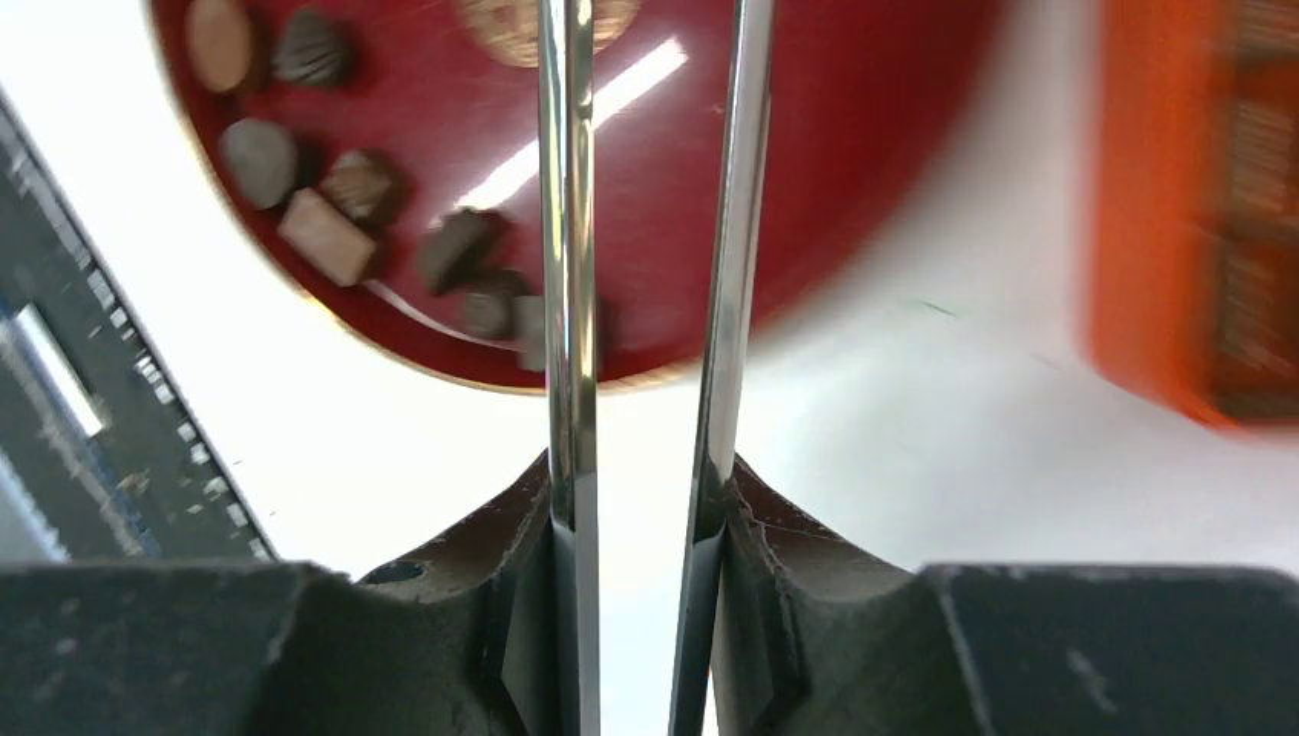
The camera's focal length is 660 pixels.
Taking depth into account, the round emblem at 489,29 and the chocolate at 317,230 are 9.9 cm apart.
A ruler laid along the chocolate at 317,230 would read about 4.1 cm.
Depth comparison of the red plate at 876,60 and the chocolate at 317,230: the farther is the chocolate.
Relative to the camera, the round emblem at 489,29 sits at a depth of 23.8 cm.
